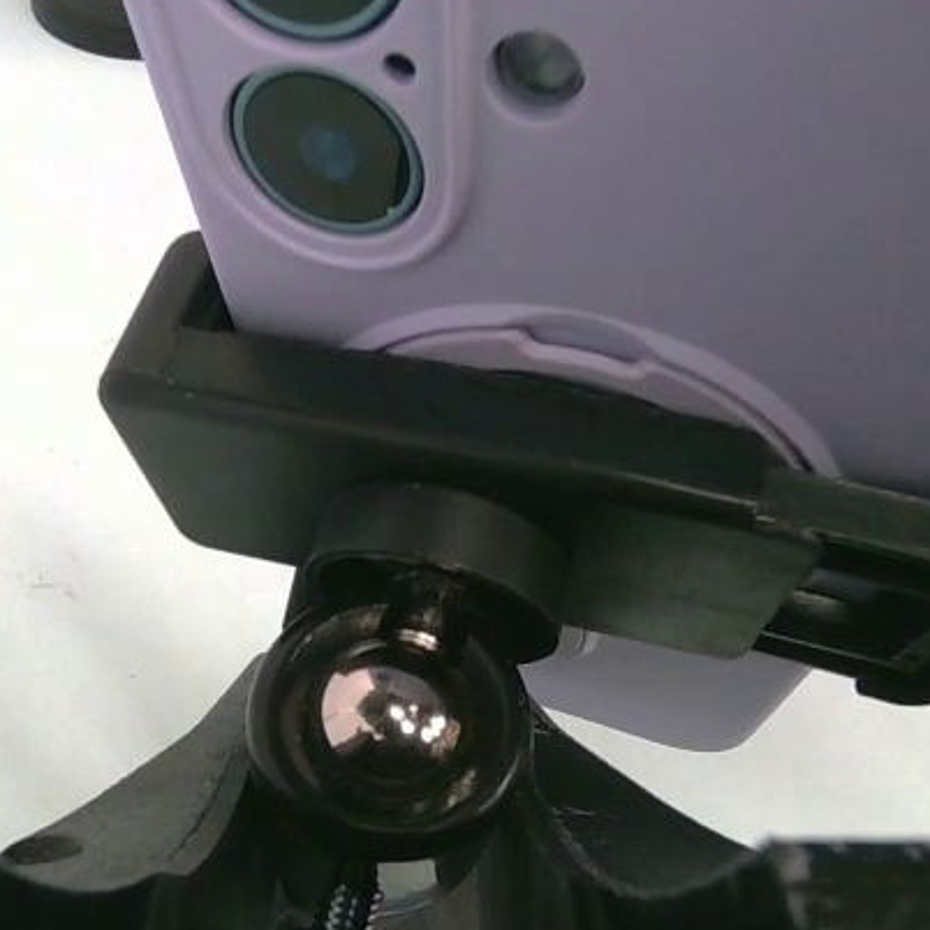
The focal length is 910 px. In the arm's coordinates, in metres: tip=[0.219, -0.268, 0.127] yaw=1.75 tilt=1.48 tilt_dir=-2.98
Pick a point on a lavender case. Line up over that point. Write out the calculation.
Lavender case: pixel (806, 207)
Where the gripper would land: (383, 644)
Offset right in the picture ≈ 0.023 m
Offset up in the picture ≈ -0.009 m, after correcting for the viewing angle (in raw pixels, the point is above the landing spot)
Picture right, in the arm's axes = (cos(yaw), sin(yaw)) = (cos(1.75), sin(1.75)) = (-0.178, 0.984)
Picture up, in the arm's axes = (-sin(yaw), cos(yaw)) = (-0.984, -0.178)
Move = offset right × picture right + offset up × picture up = 0.023 × (-0.178, 0.984) + (-0.009) × (-0.984, -0.178) = (0.005, 0.024) m
Target = tip + move = (0.219, -0.268) + (0.005, 0.024) = (0.224, -0.244) m
Distance to move = √(0.005² + 0.024²) = 0.025 m
Lined up before the move (within 0.02 m)? 0.025 ≥ 0.02, so no
